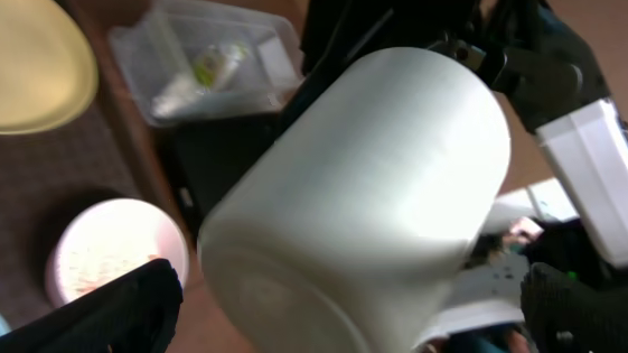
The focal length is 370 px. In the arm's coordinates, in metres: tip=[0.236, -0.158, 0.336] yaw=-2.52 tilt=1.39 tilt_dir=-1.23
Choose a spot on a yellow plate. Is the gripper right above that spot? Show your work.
Yellow plate: pixel (41, 62)
Going straight down, the gripper lands at: (346, 280)
Error right in the image: about -0.085 m
Error up in the image: about 0.283 m
Image right, in the arm's axes = (cos(yaw), sin(yaw)) = (cos(-2.52), sin(-2.52)) = (-0.813, -0.582)
Image up, in the arm's axes = (-sin(yaw), cos(yaw)) = (0.582, -0.813)
Move = error right * image right + error up * image up = -0.085 * (-0.813, -0.582) + 0.283 * (0.582, -0.813) = (0.234, -0.181) m
Target = tip + move = (0.236, -0.158) + (0.234, -0.181) = (0.470, -0.339) m
Length of the move = sqrt(0.234^2 + (-0.181)^2) = 0.296 m
Lined up (within 0.02 m)? 0.296 >= 0.02, so no
